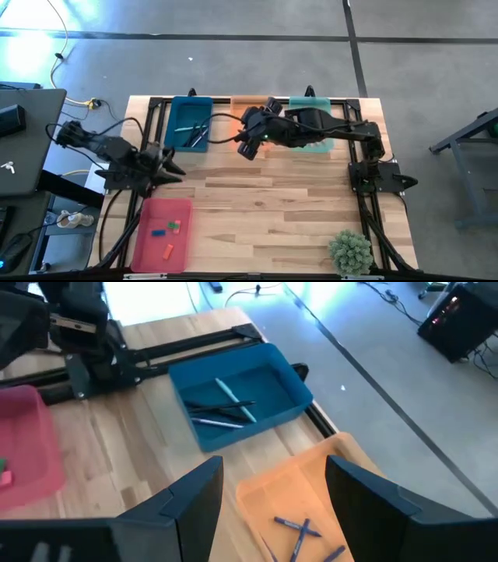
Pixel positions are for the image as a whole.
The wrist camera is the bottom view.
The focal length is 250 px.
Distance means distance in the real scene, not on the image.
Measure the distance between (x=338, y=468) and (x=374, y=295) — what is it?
3.326 m

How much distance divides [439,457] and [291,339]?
4.610ft

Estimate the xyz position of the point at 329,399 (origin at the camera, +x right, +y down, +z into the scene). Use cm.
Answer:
(53.6, -16.6, 181.4)

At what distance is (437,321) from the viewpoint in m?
2.361

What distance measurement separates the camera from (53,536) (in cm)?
3.6

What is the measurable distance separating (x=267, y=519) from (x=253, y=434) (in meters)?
0.170

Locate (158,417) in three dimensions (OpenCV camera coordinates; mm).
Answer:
(-196, -11, 515)

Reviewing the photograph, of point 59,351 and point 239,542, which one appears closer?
point 239,542

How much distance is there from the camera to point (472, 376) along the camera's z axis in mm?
2286

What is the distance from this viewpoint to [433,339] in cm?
242.6

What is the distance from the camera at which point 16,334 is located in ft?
0.737

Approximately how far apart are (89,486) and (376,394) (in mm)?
1963

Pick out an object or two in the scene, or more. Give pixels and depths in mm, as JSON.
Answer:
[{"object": "orange bin", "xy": [312, 492], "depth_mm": 487}]

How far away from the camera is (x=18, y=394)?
0.426 m

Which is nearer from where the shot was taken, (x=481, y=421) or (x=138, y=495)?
(x=138, y=495)

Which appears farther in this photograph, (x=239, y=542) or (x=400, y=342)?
(x=400, y=342)

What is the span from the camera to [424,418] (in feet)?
6.208

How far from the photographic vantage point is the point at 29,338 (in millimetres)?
243
